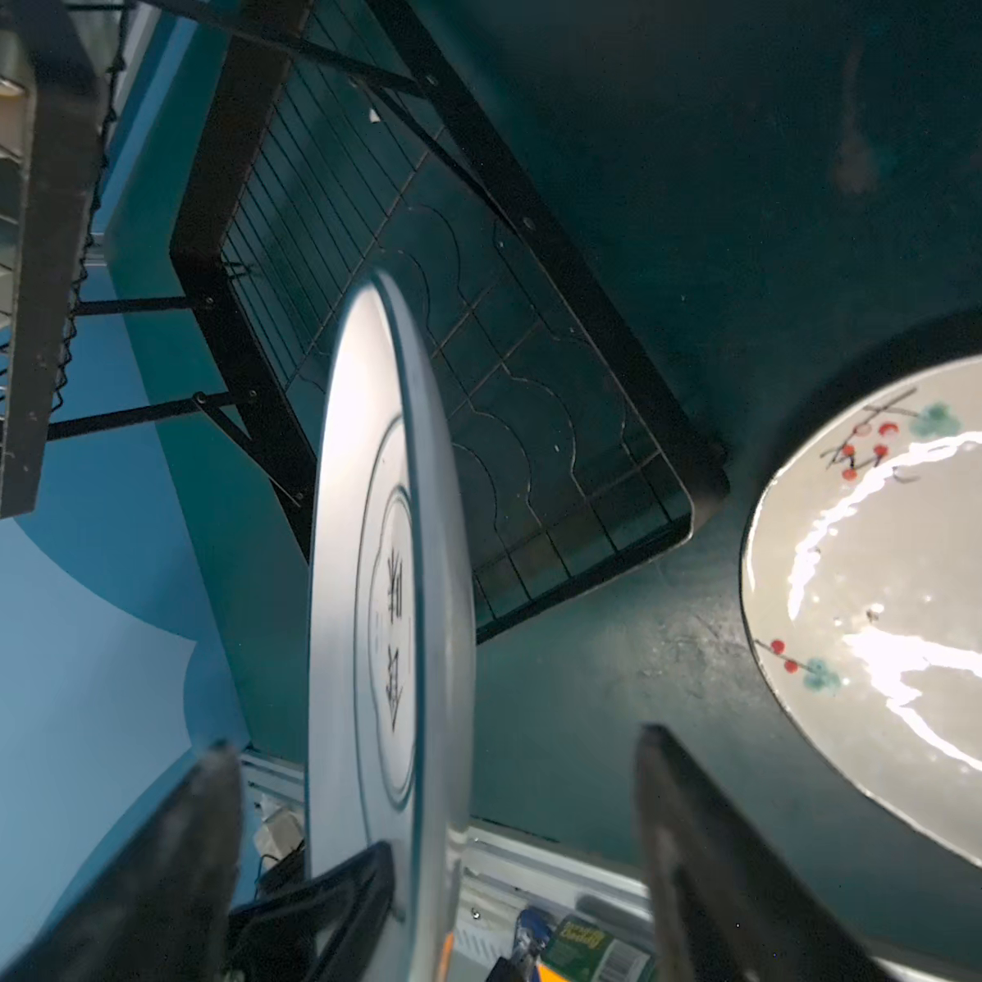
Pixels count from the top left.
On which side, left or right, of the fingers is the white plate at pixel <973, 563>?
right
How far does the camera sit from the white plate at pixel <973, 563>?
about 22.0 centimetres
